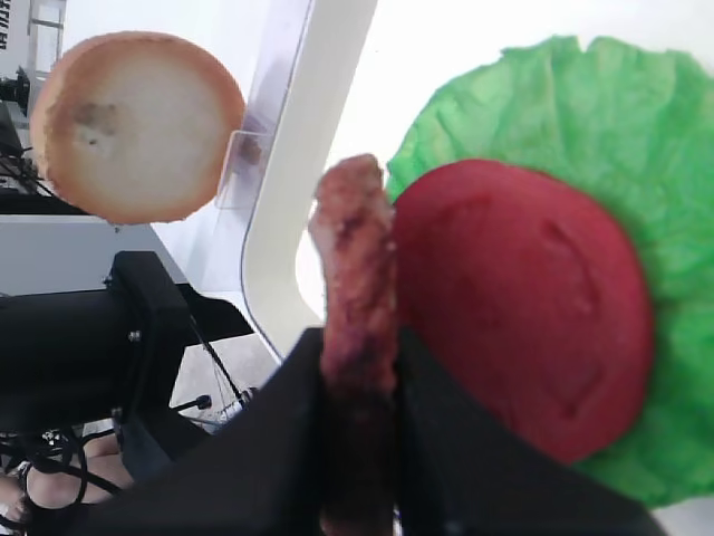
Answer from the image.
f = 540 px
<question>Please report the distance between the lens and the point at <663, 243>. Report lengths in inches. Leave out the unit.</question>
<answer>5</answer>
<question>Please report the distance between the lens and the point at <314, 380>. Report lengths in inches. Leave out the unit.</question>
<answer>4</answer>
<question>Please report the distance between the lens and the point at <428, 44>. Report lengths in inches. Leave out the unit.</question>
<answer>8</answer>
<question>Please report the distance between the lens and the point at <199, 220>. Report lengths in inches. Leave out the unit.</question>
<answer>14</answer>
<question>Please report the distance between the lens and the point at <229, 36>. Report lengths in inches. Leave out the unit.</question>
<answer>12</answer>
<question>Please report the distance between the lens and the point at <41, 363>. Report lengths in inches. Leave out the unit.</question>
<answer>14</answer>
